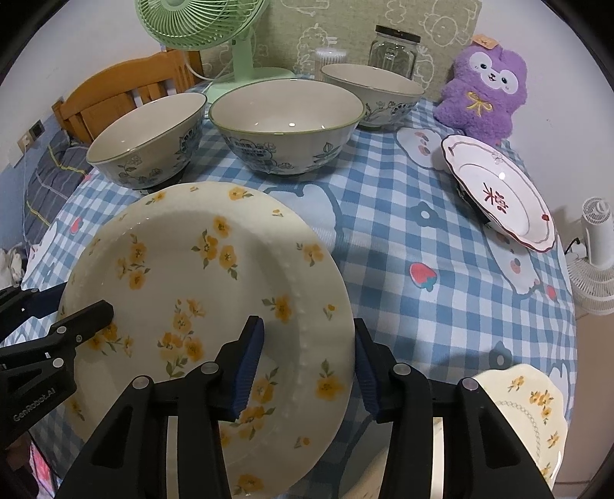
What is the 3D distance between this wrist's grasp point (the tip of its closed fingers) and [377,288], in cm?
5.8

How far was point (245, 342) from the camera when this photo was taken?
92 millimetres

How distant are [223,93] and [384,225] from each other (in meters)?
0.334

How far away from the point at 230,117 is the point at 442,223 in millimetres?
211

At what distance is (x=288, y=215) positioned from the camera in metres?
0.136

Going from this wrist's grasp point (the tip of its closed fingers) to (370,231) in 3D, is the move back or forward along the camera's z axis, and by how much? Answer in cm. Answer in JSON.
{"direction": "forward", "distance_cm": 4.9}

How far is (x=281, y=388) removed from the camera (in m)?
0.098

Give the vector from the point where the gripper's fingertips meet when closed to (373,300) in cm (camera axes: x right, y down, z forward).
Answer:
(4.4, -1.2, 2.2)

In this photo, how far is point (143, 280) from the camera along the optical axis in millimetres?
139

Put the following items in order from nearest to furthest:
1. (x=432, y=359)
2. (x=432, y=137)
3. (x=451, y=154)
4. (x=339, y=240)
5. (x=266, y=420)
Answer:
(x=266, y=420) → (x=432, y=359) → (x=339, y=240) → (x=451, y=154) → (x=432, y=137)

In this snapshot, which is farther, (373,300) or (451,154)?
(451,154)

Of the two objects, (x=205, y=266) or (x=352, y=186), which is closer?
(x=205, y=266)

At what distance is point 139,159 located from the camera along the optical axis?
13.2cm

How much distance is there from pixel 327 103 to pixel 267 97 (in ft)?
0.196

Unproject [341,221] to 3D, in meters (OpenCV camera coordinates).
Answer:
(0.028, -0.033, 0.182)

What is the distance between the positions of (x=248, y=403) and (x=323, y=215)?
143 mm

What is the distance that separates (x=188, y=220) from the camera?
0.144m

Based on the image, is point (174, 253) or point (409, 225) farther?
point (409, 225)

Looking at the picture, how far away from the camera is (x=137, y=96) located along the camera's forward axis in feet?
1.449

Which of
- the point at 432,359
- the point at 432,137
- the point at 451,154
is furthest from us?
the point at 432,137

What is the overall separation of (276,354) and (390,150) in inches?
9.42

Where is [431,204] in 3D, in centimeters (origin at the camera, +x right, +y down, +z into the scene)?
(12.1, -5.7, 19.7)

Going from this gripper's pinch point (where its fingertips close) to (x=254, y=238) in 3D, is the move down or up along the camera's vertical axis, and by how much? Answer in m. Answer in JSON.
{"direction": "up", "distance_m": 0.051}

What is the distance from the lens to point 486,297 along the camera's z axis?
0.499 ft

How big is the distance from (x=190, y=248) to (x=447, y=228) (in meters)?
0.211

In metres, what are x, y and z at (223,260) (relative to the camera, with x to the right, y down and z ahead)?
(-0.051, -0.002, 0.143)

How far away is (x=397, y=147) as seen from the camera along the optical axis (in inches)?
9.31
